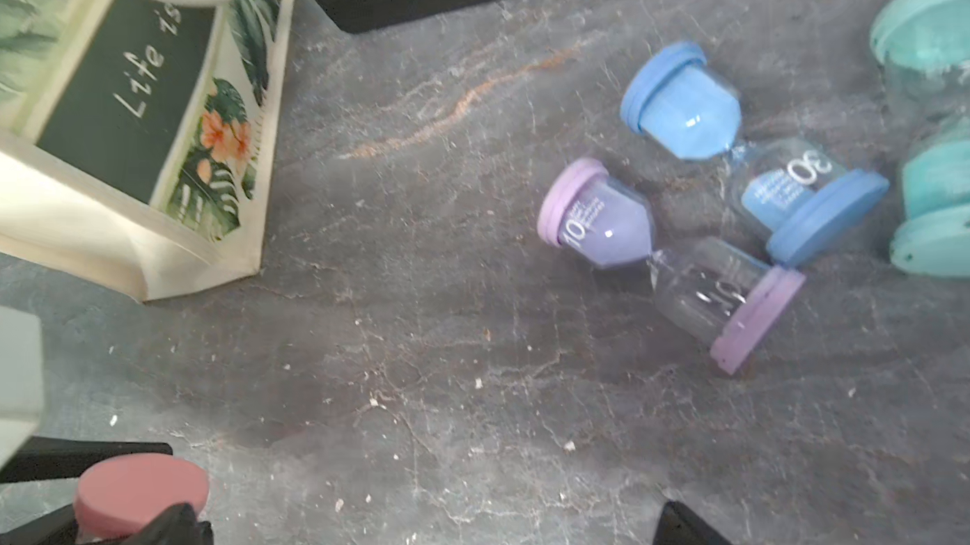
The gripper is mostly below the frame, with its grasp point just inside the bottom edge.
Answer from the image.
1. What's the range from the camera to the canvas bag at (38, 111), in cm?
roughly 23.0 centimetres
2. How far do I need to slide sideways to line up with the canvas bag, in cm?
left by 19.5 centimetres
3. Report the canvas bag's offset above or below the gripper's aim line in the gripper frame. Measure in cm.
up by 5.2 centimetres
